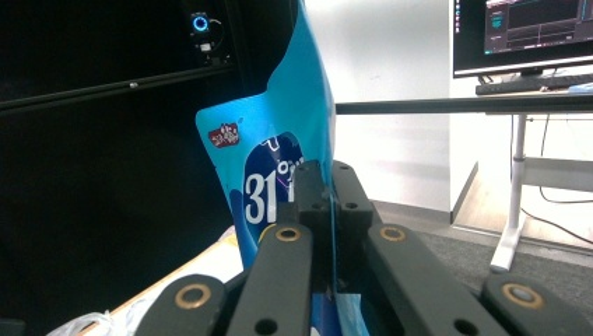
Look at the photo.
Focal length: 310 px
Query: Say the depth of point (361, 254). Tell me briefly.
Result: 0.08 meters from the camera.
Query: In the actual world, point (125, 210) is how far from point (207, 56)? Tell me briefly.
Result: Looks like 0.76 meters.
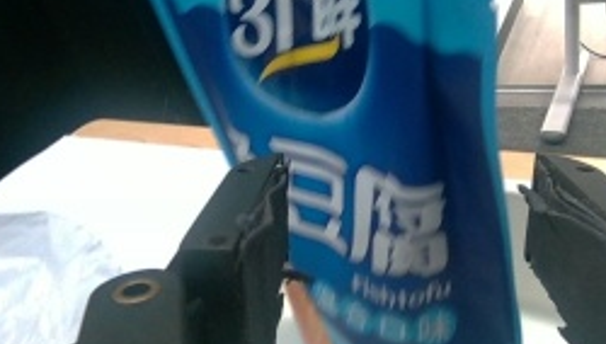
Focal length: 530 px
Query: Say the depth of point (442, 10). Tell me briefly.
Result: 0.13 meters from the camera.
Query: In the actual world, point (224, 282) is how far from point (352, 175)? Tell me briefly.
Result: Looks like 0.10 meters.
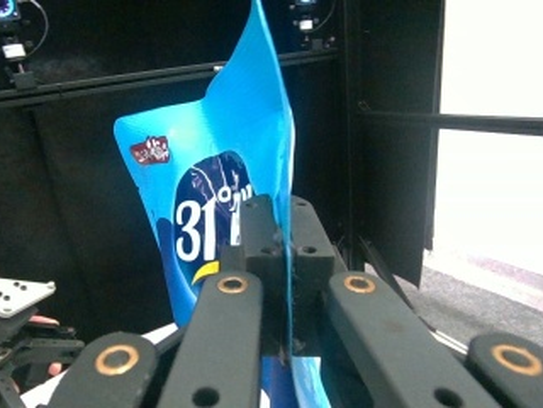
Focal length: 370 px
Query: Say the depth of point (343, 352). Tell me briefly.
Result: 0.07 meters from the camera.
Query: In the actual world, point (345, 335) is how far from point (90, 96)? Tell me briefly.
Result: Looks like 1.11 meters.
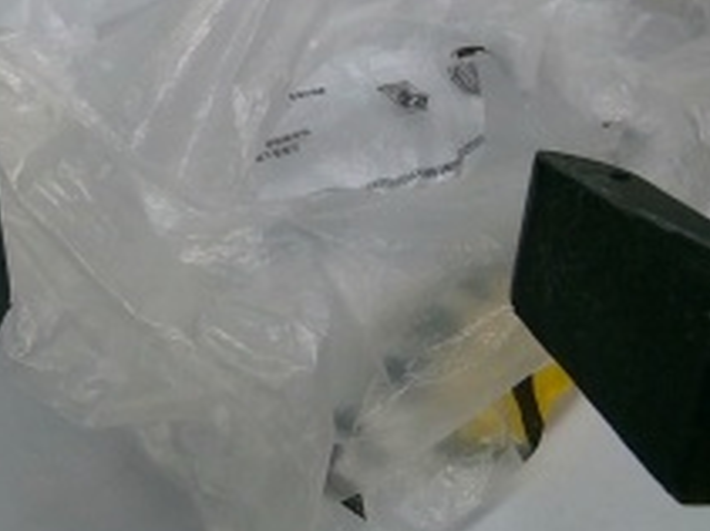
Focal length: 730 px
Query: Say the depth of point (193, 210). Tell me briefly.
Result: 0.15 meters from the camera.
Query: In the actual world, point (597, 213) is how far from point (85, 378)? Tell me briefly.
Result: Looks like 0.09 meters.
